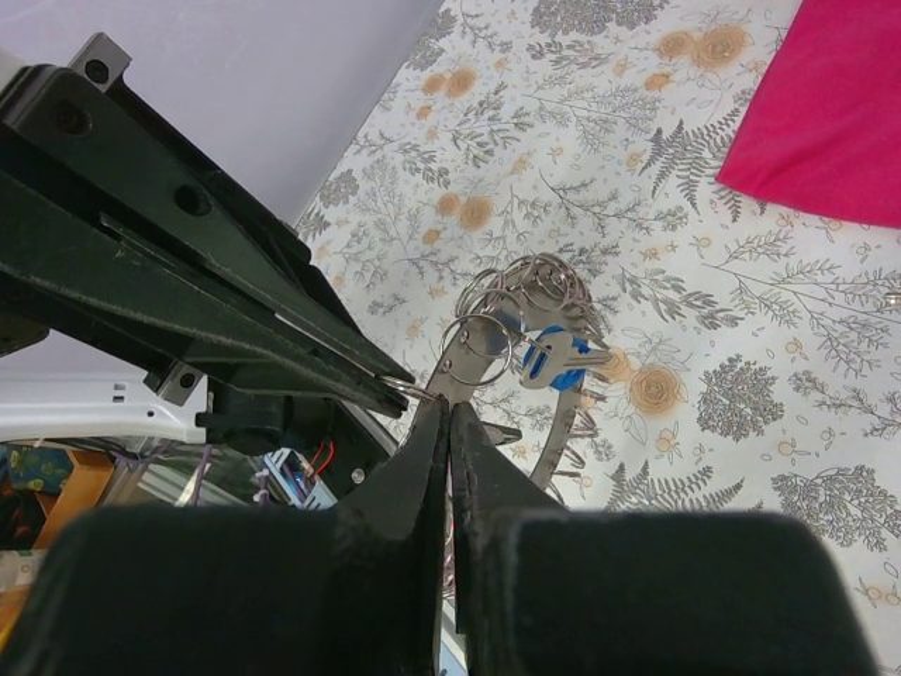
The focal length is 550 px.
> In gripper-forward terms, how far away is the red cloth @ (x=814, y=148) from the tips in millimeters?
289 mm.
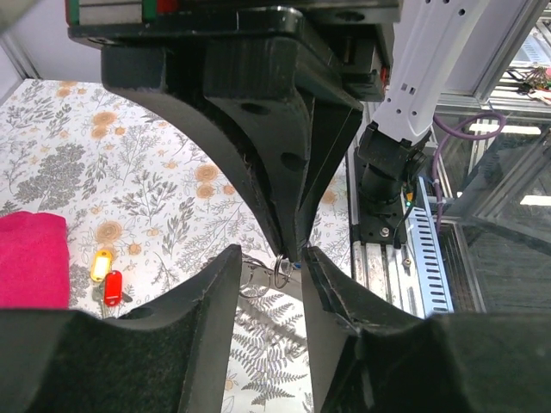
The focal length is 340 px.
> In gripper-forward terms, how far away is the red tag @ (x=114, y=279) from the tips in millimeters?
137 mm.
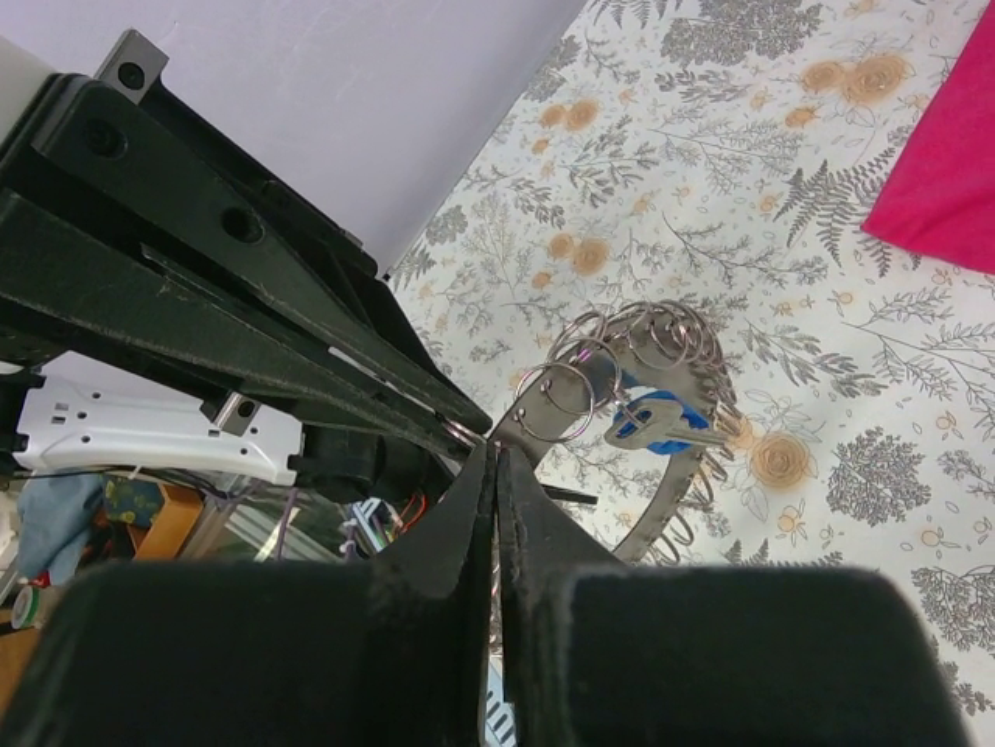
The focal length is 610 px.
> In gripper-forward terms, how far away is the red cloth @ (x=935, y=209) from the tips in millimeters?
261 mm.
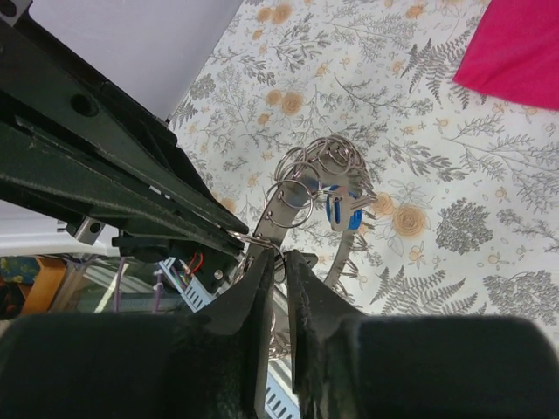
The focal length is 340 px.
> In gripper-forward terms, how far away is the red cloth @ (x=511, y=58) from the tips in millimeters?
289 mm.
